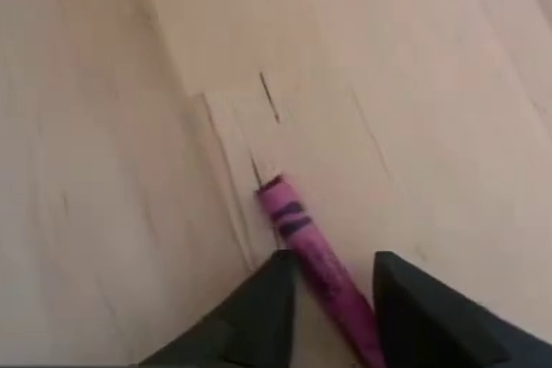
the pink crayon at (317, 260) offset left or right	Left 0.6 cm.
